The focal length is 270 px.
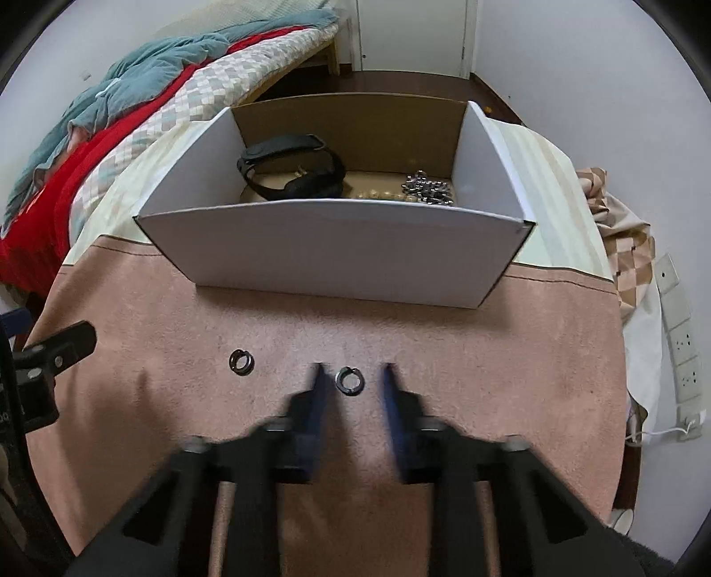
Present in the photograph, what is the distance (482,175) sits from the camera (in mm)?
125

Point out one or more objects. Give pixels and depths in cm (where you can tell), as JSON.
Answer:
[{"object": "white cardboard box", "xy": [338, 249], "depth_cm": 11.0}, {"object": "power strip", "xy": [680, 329]}, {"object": "checked cloth", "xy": [622, 249]}, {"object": "silver chain", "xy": [427, 189]}, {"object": "black watch", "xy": [293, 171], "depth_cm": 20.3}]

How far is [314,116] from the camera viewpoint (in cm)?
15.9

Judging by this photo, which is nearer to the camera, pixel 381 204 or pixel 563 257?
pixel 381 204

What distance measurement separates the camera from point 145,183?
0.757 feet

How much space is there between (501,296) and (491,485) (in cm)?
11.0

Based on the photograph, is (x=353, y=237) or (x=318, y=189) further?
(x=318, y=189)

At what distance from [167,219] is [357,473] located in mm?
144

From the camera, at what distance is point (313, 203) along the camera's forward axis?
0.088m

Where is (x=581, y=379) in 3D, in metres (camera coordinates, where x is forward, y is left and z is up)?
(0.115, -0.134, -0.046)

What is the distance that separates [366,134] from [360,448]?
194mm

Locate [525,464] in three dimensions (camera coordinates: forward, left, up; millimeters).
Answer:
(55, -48, -46)

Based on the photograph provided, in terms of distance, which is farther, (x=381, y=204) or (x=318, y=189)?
(x=318, y=189)

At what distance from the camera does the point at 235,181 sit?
0.183 m

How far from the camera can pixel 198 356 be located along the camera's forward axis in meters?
0.137

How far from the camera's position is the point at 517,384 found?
12.0cm

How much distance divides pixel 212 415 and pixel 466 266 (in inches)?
5.68

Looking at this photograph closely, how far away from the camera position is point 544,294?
14.2 cm
